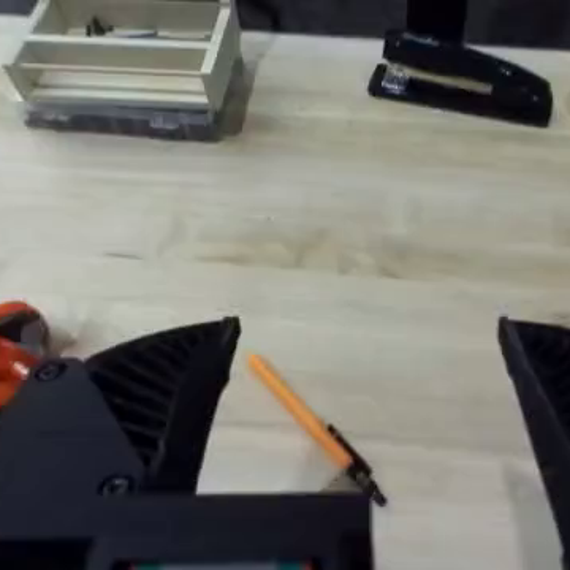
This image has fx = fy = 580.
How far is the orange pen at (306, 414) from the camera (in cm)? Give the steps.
Real span ≈ 14.1 cm
Edges: (251, 355), (386, 500)
Span in pixels = √((386 − 251)² + (500 − 355)²) = 198 px
Distance = focal length × real span / span in pixels = 580 × 14.1 / 198 = 41.3 cm
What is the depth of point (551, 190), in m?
0.528
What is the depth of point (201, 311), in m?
0.459
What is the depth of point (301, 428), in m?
0.410
